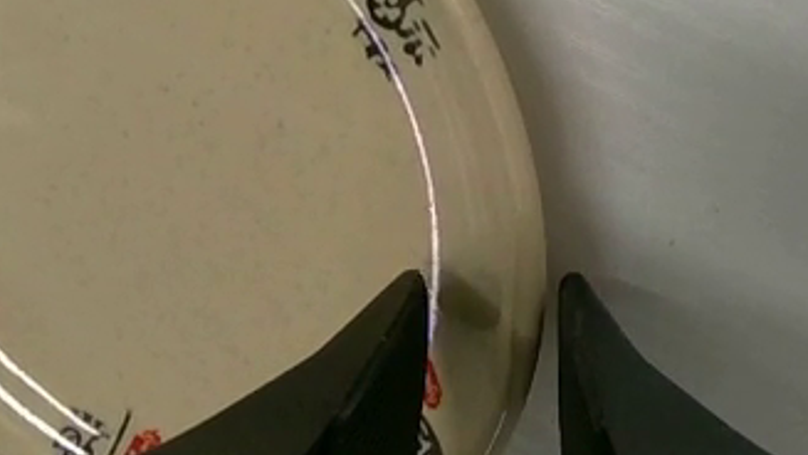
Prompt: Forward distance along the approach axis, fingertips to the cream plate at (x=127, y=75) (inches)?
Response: 1.3

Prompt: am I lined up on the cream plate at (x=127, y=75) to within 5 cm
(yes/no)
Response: no

